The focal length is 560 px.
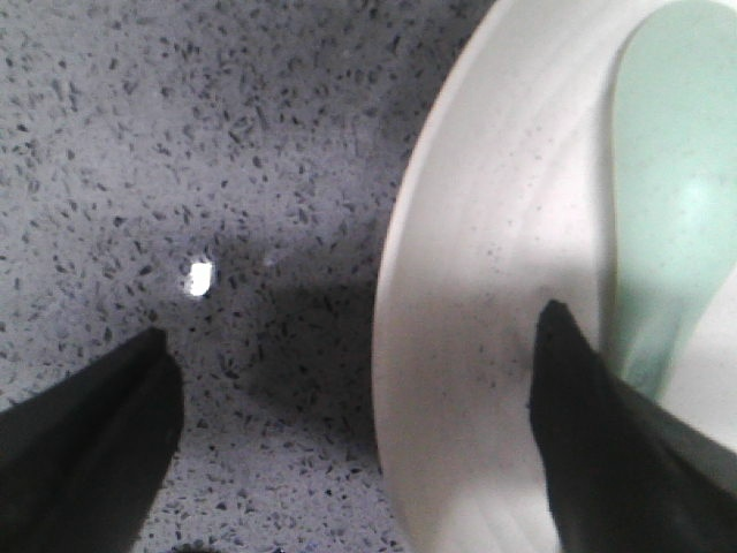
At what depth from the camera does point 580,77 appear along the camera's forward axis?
0.12 m

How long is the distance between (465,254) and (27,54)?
11.1 cm

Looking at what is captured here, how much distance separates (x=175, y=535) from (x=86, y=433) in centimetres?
8.3

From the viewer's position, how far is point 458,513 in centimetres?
13.2

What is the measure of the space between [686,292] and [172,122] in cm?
12.5

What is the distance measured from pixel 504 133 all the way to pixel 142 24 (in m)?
0.09

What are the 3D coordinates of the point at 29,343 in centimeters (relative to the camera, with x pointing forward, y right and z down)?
(13.8, -8.3, 2.3)

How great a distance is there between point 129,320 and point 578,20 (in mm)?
122

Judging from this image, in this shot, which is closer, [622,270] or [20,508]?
[20,508]

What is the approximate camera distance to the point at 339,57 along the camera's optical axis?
131 millimetres

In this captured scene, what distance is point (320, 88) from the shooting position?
0.13 m

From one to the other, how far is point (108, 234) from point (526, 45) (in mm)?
103

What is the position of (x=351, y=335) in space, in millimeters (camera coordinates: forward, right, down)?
(138, -4, 21)

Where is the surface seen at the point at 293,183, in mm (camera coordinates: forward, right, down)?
(134, -18, -16)

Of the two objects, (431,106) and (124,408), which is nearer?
(124,408)

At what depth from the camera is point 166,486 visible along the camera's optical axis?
14.2 cm

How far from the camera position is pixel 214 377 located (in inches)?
5.48

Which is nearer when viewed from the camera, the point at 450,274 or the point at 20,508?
the point at 20,508

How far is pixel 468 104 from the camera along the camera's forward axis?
109 millimetres

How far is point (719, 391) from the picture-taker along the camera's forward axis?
0.14 metres

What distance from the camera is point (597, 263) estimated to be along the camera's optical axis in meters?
0.13
